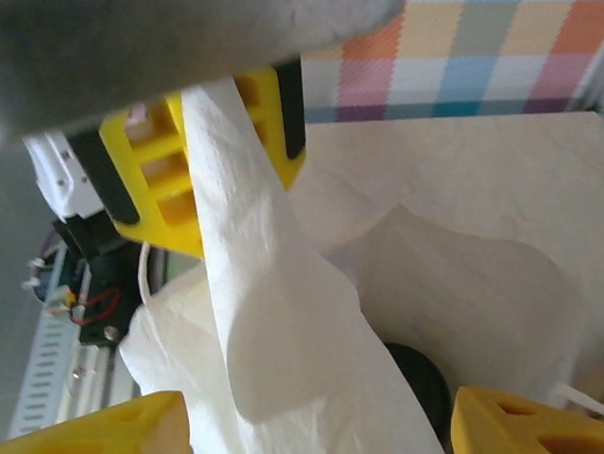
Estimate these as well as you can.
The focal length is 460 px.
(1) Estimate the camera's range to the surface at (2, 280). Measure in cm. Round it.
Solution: about 54 cm
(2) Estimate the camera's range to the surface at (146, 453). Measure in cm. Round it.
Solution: about 7 cm
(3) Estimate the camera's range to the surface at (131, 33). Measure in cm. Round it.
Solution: about 4 cm
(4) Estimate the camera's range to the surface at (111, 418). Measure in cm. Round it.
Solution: about 8 cm
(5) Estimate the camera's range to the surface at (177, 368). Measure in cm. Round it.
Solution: about 13 cm
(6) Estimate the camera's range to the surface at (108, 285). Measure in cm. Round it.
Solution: about 52 cm
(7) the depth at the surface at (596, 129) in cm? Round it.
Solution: about 75 cm
